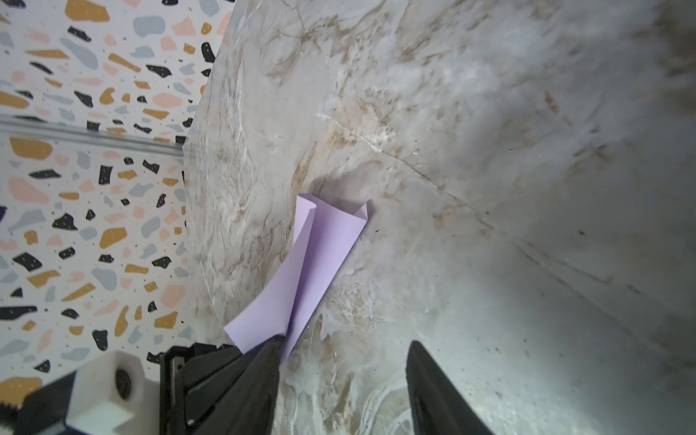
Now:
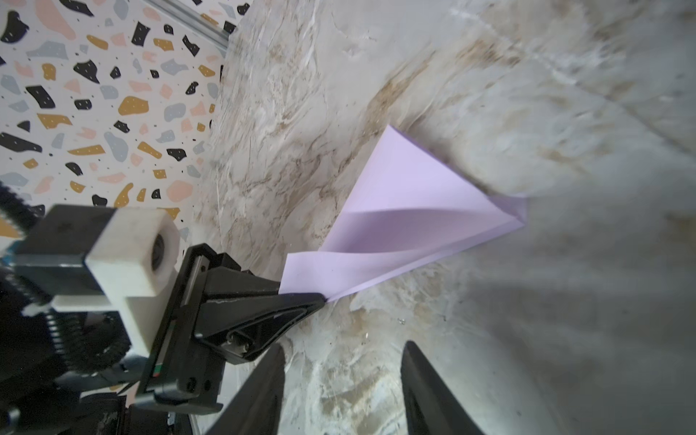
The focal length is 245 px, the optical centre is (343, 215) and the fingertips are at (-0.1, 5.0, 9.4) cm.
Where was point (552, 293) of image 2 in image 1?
[409, 278]
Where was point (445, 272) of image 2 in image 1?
[361, 286]
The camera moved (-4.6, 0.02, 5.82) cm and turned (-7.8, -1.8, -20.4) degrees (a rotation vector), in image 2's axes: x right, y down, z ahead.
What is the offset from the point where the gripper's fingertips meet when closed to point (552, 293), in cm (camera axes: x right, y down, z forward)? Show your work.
Same point in image 1: (409, 278)
Lens distortion: small
With the camera's turn undone = (409, 278) rotated by (7.8, 1.8, 20.4) degrees = (395, 264)
Disparity in x = 395 − 552 = -157 px
Pixels from centre = 395 − 343 = 52 px
Depth = (focal length × move right − pixels from centre × move ahead) ÷ disparity = (245 × (-4.6) − 52 × 5.82) ÷ (-157) = (-1127 − 302.64) ÷ (-157) = -1429.64 ÷ (-157) = 9.1 cm
Right of the camera ≈ 7.8 cm
Down from the camera ≈ 2.7 cm
Offset = (right, down, depth) − fingertips = (7.8, 2.7, 9.1) − (-0.1, 5.0, 9.4) = (7.9, -2.3, -0.3) cm
Between the fingers? no
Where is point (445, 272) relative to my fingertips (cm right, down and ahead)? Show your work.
Same point in image 1: (361, 286)
Lens distortion: small
With the camera's turn undone = (361, 286) rotated by (7.8, 1.8, 20.4) degrees = (349, 255)
Disparity in x = 349 − 445 = -96 px
Pixels from centre = 349 − 343 = 6 px
Depth = (focal length × move right − pixels from centre × move ahead) ÷ disparity = (245 × (-4.6) − 6 × 5.82) ÷ (-96) = (-1127 − 34.92) ÷ (-96) = -1161.92 ÷ (-96) = 12.1 cm
Right of the camera ≈ 5.0 cm
Down from the camera ≈ 2.6 cm
Offset = (right, down, depth) − fingertips = (5.0, 2.6, 12.1) − (-0.1, 5.0, 9.4) = (5.1, -2.4, 2.7) cm
Between the fingers? no
